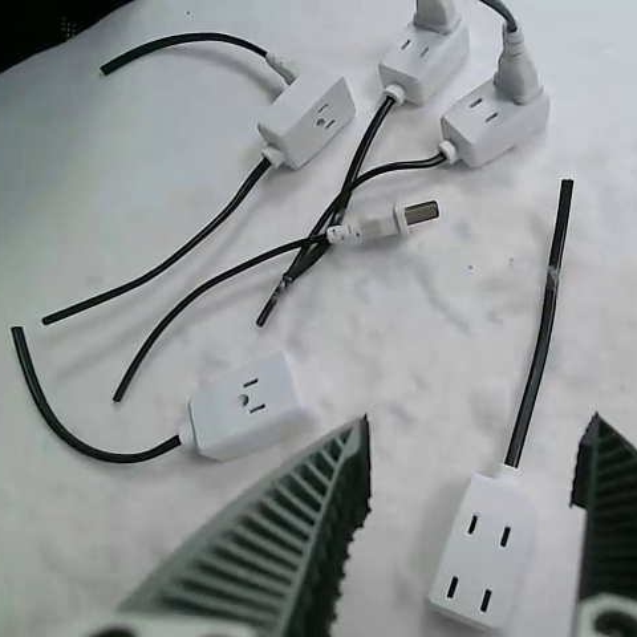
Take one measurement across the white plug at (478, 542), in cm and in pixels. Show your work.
True span: about 2.6 cm
Opposite edges: (450, 533), (527, 558)
Apparent span = sqrt((527 - 450)^2 + (558 - 533)^2) = 81 px
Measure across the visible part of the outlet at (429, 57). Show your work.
True span: about 2.9 cm
Opposite edges: (401, 35), (452, 75)
Apparent span = sqrt((452 - 401)^2 + (75 - 35)^2) = 65 px
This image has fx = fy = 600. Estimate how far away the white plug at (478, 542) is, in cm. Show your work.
Depth = focal length * true span / apparent span = 600 * 2.6 / 81 = 19.3 cm
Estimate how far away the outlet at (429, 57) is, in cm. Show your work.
Depth = focal length * true span / apparent span = 600 * 2.9 / 65 = 26.8 cm
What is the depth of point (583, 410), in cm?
21.5
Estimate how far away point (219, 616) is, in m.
0.080
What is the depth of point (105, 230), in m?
0.277
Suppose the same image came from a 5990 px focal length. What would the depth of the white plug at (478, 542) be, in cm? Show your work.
Depth = focal length * true span / apparent span = 5990 * 2.6 / 81 = 192.3 cm
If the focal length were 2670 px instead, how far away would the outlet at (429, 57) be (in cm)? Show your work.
Depth = focal length * true span / apparent span = 2670 * 2.9 / 65 = 119.1 cm
